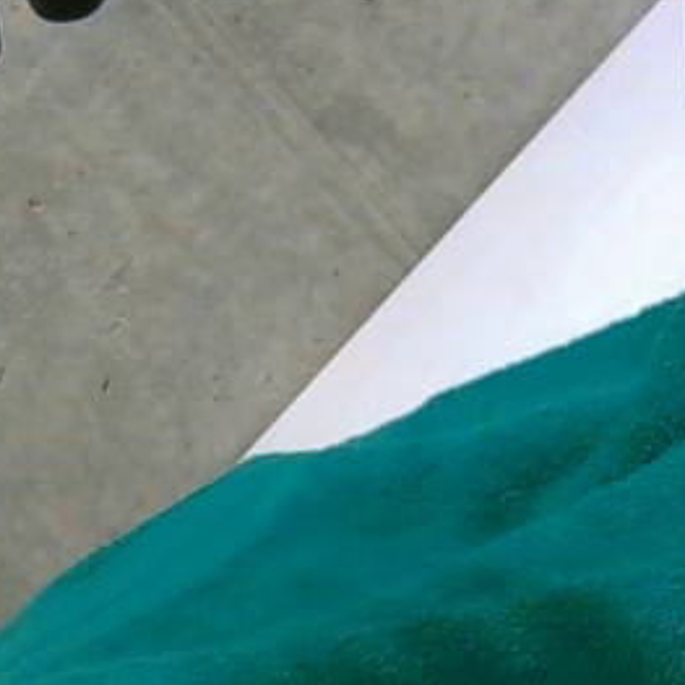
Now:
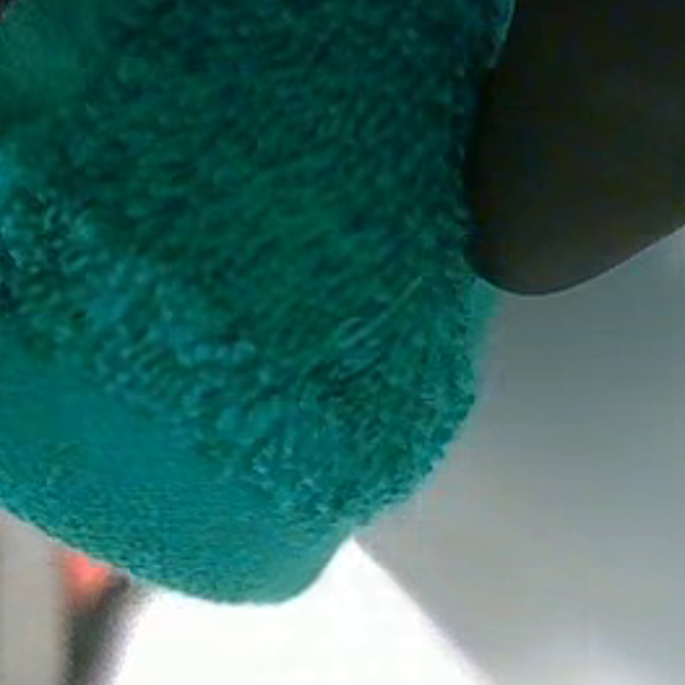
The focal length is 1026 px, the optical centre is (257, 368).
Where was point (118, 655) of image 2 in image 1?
out of view
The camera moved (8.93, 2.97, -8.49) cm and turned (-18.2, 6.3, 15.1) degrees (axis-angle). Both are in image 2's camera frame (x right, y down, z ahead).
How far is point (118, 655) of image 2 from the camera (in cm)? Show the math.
Same point in image 1: out of view, so can't triangulate
Depth ~ 32.7 cm
